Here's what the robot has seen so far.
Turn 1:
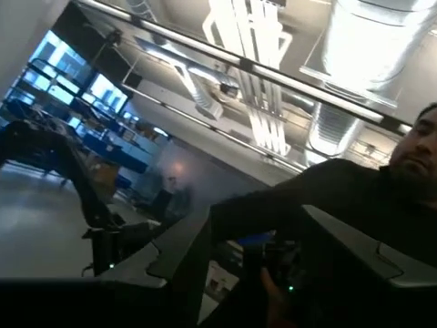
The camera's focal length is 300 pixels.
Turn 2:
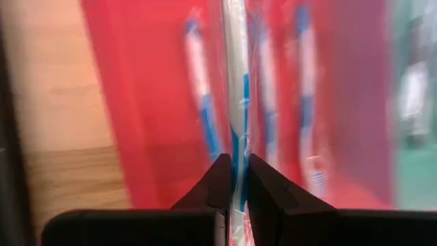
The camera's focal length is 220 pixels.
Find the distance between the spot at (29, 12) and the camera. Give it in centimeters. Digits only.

15

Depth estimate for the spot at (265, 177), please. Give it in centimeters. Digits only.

8

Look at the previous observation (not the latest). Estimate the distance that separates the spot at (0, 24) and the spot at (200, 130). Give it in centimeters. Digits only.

305

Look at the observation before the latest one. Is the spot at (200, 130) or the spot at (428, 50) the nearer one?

spot at (428, 50)

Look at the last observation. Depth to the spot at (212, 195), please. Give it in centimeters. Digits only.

6

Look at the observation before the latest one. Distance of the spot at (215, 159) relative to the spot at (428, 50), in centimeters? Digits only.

363

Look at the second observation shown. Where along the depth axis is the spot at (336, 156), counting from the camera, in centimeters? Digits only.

23

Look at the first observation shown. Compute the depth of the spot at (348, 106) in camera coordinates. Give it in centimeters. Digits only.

222

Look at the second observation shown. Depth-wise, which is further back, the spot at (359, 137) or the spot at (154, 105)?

spot at (359, 137)

